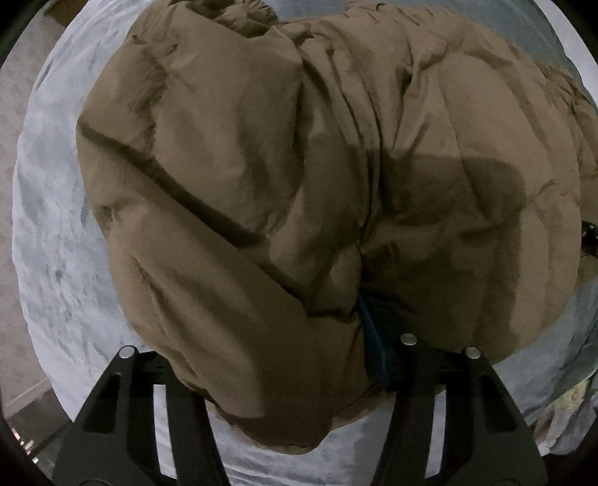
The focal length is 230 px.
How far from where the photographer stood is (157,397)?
167mm

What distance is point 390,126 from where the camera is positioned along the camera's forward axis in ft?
0.315

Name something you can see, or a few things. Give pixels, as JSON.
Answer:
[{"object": "pale bed sheet", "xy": [56, 243]}, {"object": "brown puffer jacket", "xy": [299, 187]}]

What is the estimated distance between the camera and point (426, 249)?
102mm

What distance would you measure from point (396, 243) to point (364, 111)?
2.58 inches

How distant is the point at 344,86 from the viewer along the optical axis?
0.297ft

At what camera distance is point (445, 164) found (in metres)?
0.093

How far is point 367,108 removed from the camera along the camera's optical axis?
0.092 m

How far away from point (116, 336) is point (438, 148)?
1.101 feet

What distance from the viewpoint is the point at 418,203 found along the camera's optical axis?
10.1 cm

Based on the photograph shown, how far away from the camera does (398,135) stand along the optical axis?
0.320 ft

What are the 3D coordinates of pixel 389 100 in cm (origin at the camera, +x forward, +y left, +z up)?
(9.2, -4.6, 7.1)

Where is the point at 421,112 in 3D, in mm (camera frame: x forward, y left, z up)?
(92, -64, 66)
